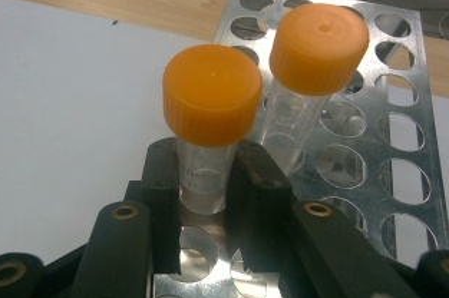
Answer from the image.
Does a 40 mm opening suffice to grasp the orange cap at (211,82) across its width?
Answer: yes
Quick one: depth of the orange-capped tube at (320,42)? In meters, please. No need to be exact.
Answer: 0.07
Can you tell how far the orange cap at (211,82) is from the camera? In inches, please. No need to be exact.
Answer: 2
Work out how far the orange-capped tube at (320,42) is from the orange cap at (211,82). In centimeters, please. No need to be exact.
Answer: 3
